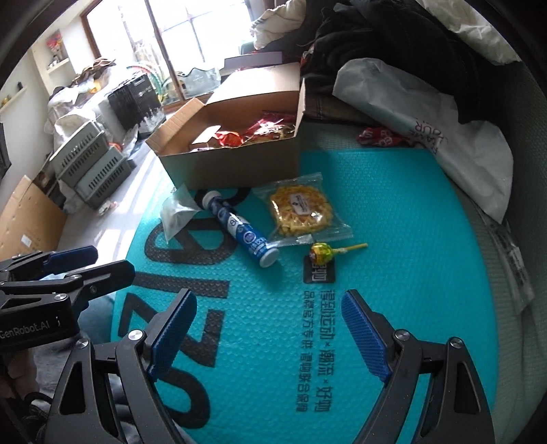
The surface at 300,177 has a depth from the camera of 12.1 inches.
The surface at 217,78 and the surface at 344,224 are 111.1 inches apart.
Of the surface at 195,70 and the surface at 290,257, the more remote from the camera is the surface at 195,70.
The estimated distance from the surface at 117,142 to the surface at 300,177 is 74.8 inches.
